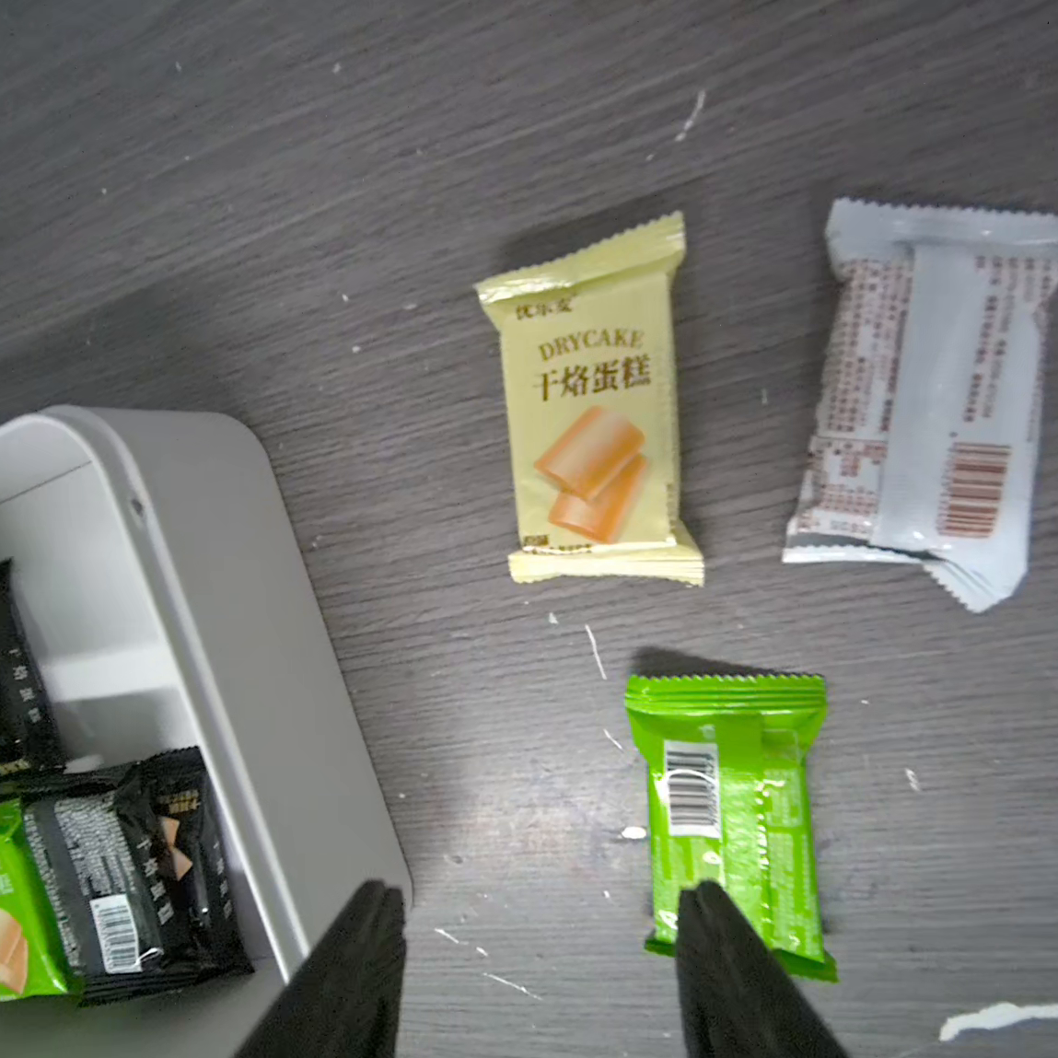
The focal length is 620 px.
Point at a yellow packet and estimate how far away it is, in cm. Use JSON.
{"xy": [593, 402], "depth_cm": 16.3}
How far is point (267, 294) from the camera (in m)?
0.20
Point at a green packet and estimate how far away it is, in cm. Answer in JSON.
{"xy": [736, 824], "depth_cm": 17.3}
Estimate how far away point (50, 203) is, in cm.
21.0
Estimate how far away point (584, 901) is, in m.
0.21
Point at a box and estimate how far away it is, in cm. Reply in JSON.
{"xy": [237, 595], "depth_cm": 17.6}
